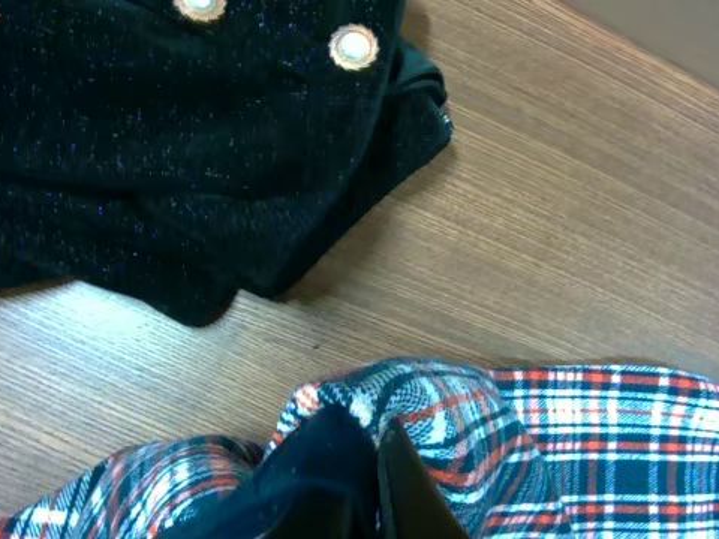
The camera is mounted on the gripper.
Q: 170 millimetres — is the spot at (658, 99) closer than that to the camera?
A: no
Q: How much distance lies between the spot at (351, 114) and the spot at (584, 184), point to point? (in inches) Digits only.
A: 6.8
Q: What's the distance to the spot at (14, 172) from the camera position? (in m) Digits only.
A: 0.205
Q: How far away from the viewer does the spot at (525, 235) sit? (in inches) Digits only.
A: 11.6
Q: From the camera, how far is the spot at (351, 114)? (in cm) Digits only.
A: 21.9
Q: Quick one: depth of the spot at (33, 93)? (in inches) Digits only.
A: 7.8
